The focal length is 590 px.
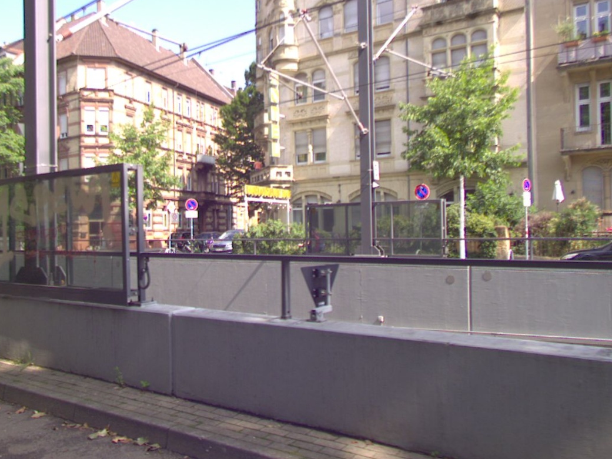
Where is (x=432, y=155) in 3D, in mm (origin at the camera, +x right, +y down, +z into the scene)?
(4181, -2440, 20708)

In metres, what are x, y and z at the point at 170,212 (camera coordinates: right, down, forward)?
(-9.46, -1.16, 39.89)

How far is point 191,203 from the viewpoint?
2930cm

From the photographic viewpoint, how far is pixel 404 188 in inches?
1265

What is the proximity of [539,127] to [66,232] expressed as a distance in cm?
2737

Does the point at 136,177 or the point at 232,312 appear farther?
the point at 232,312

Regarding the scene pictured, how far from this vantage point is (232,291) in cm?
1411

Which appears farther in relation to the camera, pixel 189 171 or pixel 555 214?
pixel 189 171

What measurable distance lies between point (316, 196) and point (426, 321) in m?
23.4

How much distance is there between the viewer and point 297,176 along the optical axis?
35.4 m

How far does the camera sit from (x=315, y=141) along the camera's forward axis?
34.9 m

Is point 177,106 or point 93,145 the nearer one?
point 93,145

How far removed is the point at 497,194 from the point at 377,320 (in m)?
17.4

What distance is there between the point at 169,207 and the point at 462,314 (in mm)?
31131

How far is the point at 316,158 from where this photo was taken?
35355mm

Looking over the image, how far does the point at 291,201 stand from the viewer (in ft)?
117

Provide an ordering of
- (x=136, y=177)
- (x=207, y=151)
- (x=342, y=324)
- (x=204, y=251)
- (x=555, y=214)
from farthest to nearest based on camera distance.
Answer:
(x=207, y=151) → (x=555, y=214) → (x=342, y=324) → (x=136, y=177) → (x=204, y=251)

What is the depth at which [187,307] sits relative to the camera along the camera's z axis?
14841mm

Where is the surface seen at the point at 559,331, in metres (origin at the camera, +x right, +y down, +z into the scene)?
(4.17, 1.66, 10.60)

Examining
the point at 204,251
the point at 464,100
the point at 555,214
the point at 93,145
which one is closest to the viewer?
the point at 204,251

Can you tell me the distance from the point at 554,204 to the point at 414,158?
410 inches

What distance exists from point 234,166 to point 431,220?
4583 centimetres

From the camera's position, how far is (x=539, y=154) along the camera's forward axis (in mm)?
28859
